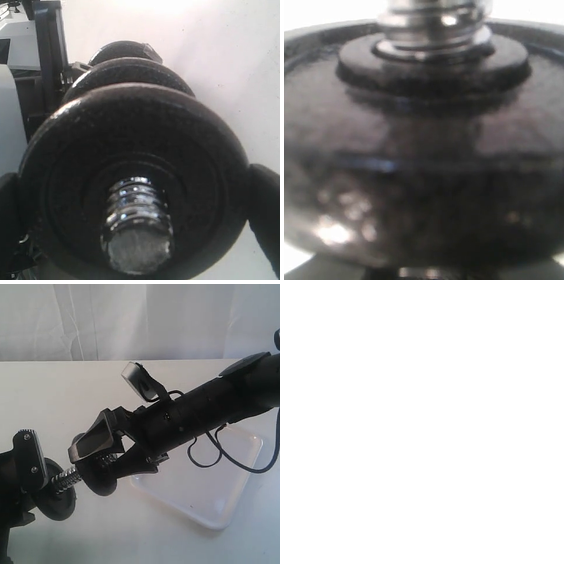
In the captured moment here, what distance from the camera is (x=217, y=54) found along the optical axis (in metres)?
0.308

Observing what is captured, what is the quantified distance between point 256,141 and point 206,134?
0.192 m

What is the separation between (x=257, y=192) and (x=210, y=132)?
0.089 feet

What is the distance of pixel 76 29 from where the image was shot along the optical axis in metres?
0.667

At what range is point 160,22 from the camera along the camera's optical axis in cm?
39.7

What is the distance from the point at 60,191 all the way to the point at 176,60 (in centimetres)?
30.0

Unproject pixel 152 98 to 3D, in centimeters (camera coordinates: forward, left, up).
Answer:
(8.8, -0.4, 1.3)

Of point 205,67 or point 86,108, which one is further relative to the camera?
point 205,67

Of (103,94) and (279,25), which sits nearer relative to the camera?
(103,94)

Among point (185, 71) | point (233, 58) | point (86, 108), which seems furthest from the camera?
point (185, 71)

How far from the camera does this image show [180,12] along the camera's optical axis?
363mm

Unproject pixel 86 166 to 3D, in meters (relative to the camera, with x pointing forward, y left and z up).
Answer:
(0.092, 0.017, -0.008)

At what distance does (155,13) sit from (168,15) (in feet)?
0.112

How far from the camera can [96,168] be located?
0.093 metres

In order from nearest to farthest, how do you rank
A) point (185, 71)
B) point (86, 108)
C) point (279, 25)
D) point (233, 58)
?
1. point (86, 108)
2. point (279, 25)
3. point (233, 58)
4. point (185, 71)

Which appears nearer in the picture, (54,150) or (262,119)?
(54,150)

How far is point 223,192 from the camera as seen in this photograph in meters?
0.098

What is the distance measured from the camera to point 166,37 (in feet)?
1.258

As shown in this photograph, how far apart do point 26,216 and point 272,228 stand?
0.261 feet

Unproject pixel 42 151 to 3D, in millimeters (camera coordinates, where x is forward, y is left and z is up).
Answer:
(90, 31, -4)

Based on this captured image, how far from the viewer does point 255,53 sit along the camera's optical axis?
0.272 meters

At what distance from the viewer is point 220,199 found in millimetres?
99

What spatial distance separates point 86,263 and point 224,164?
0.060m
